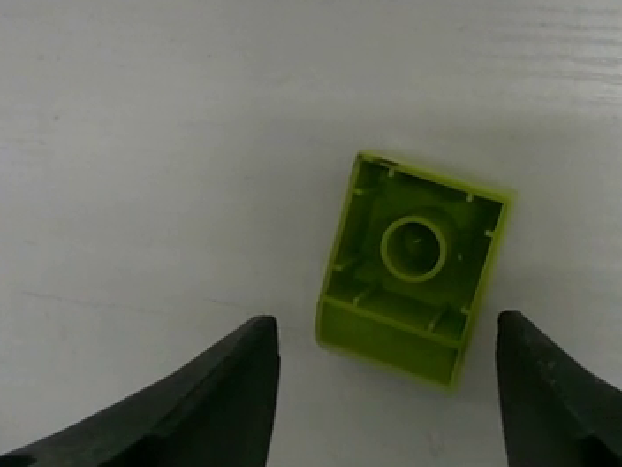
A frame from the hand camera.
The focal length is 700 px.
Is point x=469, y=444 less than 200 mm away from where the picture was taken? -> yes
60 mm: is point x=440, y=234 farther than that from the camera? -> yes
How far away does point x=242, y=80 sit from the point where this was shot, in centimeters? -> Point x=242, y=80 sits about 16.9 cm away.
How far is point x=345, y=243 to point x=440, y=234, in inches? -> It comes to 0.8 in.
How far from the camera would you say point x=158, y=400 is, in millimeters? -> The camera is 99 mm from point x=158, y=400.
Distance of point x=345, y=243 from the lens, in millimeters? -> The depth is 147 mm.
